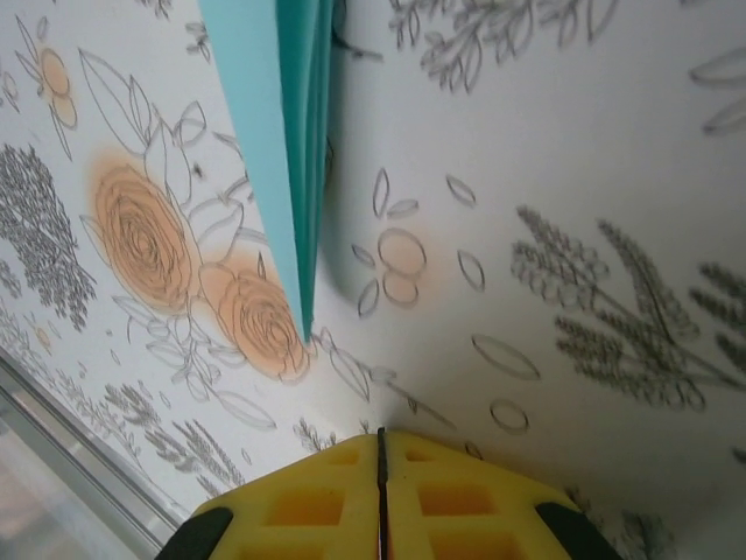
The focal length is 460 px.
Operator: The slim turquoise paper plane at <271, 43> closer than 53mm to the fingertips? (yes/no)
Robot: No
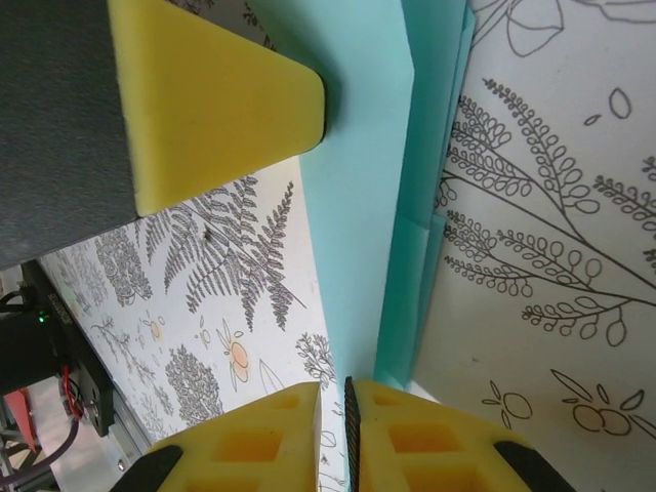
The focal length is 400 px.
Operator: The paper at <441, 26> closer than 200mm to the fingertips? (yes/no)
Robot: Yes
